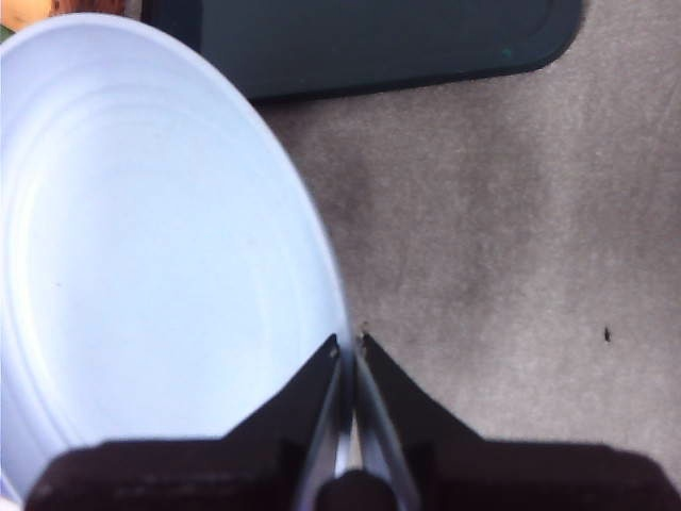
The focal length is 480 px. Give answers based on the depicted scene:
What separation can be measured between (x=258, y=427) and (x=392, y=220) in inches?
7.09

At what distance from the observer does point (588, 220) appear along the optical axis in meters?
0.215

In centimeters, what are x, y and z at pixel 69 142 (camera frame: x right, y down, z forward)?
(-10.5, -4.2, 18.2)

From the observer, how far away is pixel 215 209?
0.167 meters

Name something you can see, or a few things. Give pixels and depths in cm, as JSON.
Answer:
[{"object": "blue plate", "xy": [161, 245], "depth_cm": 17.9}]

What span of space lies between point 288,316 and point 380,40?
17.1 cm

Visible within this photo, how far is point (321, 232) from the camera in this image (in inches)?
5.28

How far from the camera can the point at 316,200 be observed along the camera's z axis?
27.1cm

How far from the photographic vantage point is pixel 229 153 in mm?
159

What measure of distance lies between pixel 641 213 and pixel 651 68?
64 mm

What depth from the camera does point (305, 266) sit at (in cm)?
15.5

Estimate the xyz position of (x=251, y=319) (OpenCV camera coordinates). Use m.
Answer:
(-0.034, 0.023, 0.169)

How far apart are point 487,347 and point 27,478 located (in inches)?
8.09

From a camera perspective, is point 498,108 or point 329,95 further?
point 329,95

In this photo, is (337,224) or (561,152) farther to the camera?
(337,224)

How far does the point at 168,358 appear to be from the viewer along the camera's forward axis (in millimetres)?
185

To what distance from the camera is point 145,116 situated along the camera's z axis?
0.167 meters
